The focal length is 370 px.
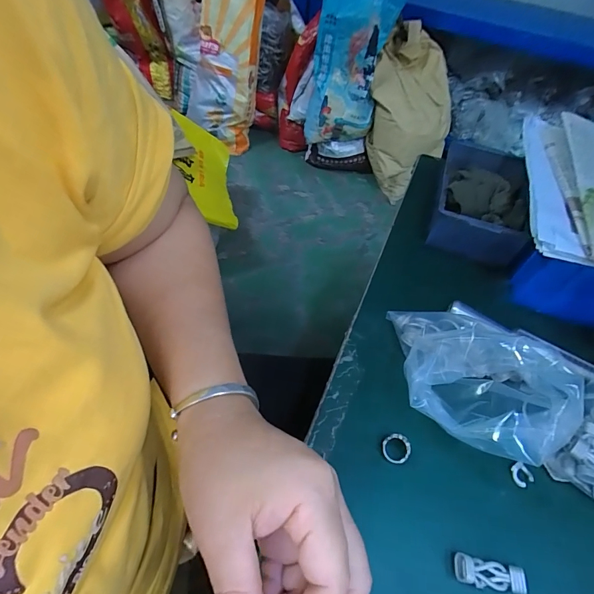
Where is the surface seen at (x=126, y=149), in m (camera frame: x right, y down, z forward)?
(-0.085, -0.074, 0.185)

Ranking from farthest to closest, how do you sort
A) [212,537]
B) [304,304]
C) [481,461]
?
[304,304]
[481,461]
[212,537]

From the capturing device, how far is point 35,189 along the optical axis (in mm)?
135

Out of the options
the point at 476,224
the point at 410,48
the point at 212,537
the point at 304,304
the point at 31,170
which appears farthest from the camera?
the point at 410,48

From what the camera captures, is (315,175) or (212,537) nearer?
(212,537)

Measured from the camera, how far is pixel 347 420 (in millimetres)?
294

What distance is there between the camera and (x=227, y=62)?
1695 millimetres

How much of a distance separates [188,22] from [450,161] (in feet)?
7.079

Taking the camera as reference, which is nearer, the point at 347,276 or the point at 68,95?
the point at 68,95

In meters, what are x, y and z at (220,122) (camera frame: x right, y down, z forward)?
(-0.363, -0.832, 1.763)

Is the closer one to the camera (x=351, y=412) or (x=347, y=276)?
(x=351, y=412)

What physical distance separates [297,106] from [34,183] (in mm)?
1791

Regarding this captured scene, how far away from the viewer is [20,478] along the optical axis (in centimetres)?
13.8

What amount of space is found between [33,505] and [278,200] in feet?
4.856

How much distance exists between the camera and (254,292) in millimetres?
1250

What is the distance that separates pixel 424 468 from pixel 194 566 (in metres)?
0.531

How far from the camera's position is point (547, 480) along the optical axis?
279 mm

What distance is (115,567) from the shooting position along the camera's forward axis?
215mm

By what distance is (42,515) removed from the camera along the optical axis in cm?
14.5

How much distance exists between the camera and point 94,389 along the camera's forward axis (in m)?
0.154

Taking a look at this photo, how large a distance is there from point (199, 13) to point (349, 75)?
110.9cm

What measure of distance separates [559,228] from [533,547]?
9.60 inches

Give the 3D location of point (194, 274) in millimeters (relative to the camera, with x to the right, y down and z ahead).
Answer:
(-71, -16, 254)
